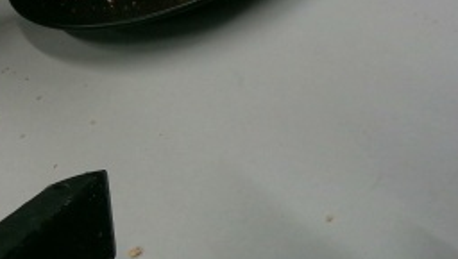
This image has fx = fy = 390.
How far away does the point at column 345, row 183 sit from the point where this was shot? 133mm
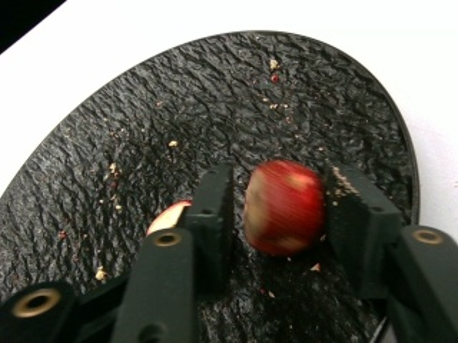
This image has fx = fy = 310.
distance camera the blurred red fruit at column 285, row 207 86mm
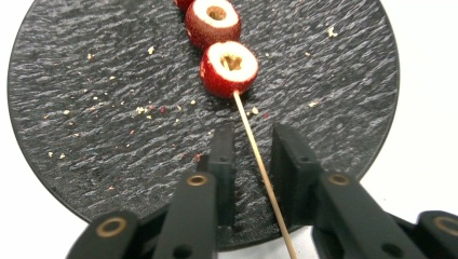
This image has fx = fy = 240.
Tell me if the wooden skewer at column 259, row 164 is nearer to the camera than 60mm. no
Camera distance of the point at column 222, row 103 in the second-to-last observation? 169mm
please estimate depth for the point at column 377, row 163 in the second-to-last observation 104mm
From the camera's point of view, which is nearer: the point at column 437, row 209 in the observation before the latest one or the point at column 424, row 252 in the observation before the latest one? the point at column 424, row 252 in the observation before the latest one
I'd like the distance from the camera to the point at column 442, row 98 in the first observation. 143mm
